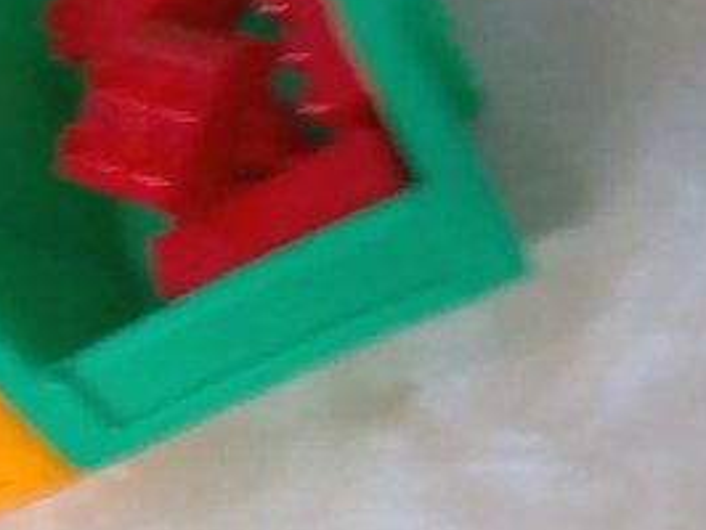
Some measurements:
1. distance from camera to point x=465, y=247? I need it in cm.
21.8 cm
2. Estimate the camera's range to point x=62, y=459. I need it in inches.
9.9 in
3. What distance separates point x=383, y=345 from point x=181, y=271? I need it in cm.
5.2 cm
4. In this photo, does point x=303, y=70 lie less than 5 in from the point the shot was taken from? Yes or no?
no
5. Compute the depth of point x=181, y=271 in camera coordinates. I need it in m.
0.250 m
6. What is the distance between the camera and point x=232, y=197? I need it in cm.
25.0 cm
